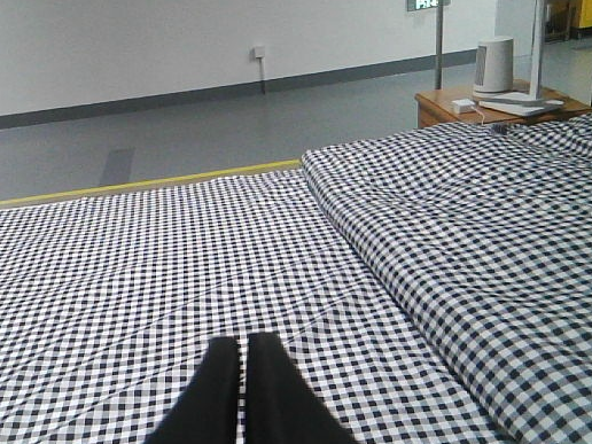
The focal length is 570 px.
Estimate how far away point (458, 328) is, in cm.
75.1
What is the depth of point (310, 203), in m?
1.328
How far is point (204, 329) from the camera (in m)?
0.917
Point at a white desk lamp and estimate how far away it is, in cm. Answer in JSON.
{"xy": [520, 103], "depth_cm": 179.1}
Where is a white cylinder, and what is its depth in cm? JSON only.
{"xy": [493, 65], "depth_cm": 191.6}
